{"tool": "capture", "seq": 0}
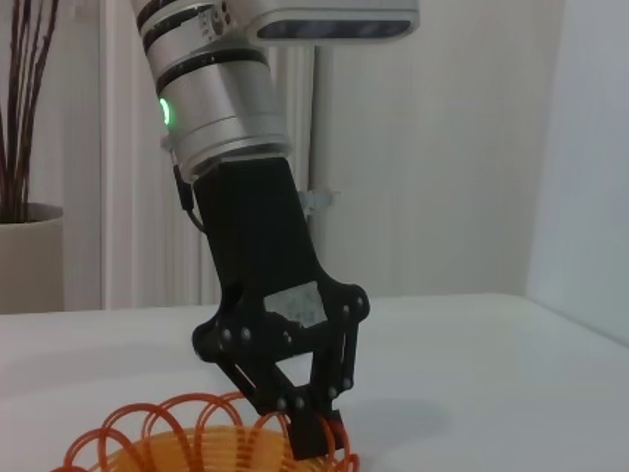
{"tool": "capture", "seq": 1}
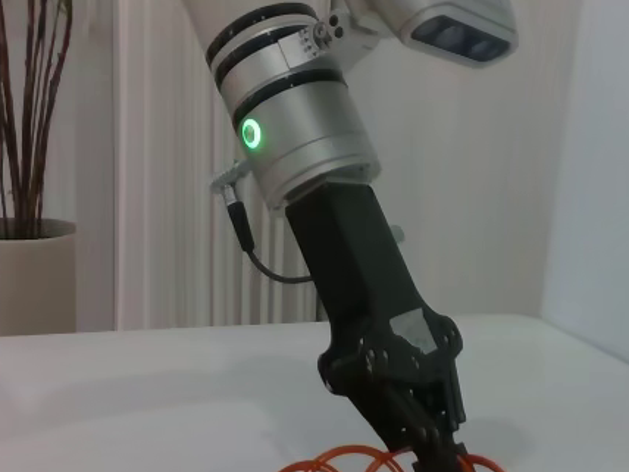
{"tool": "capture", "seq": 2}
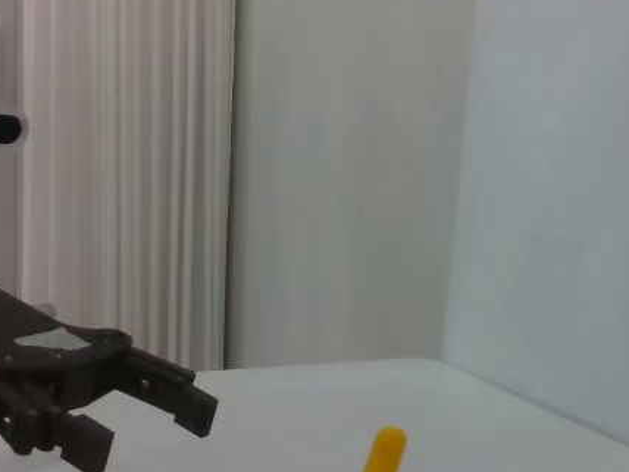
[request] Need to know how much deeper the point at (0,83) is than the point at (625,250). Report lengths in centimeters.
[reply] Roughly 102.7 centimetres
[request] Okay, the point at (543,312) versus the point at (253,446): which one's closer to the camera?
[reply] The point at (253,446)
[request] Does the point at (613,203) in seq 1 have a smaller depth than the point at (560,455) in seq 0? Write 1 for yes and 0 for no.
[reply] 0
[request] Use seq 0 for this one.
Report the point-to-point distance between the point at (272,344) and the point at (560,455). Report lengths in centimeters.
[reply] Roughly 23.5 centimetres
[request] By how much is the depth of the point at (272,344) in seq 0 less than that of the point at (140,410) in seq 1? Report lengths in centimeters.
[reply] 21.5 centimetres
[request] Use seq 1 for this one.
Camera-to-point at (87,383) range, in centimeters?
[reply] Roughly 60.3 centimetres
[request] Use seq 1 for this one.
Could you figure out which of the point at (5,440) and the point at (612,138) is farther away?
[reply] The point at (612,138)
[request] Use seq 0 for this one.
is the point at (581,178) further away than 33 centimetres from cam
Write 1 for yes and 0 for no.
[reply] 1
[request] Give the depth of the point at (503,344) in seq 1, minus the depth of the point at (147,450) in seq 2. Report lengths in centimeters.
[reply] 14.7 centimetres
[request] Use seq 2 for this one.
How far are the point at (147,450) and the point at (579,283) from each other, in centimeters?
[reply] Roughly 37.1 centimetres
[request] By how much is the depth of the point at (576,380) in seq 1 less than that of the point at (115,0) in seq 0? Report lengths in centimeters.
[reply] 96.2 centimetres
